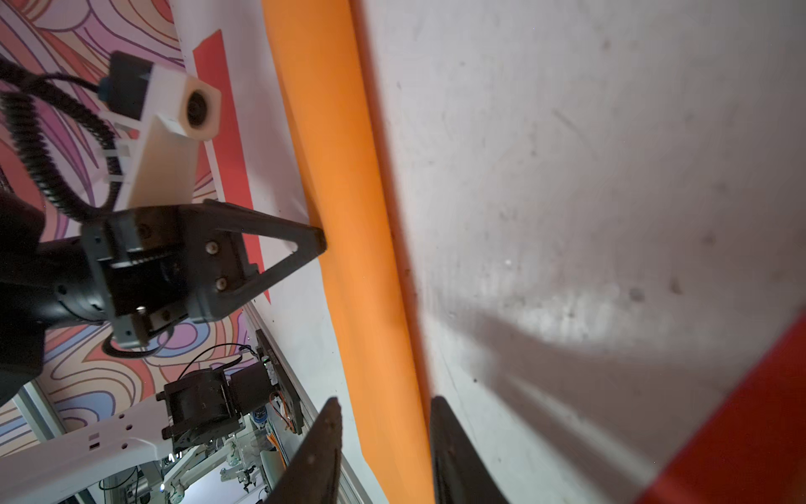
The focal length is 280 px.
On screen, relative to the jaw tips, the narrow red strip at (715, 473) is lower.
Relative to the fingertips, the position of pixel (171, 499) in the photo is lower.
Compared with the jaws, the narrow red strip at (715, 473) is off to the right.
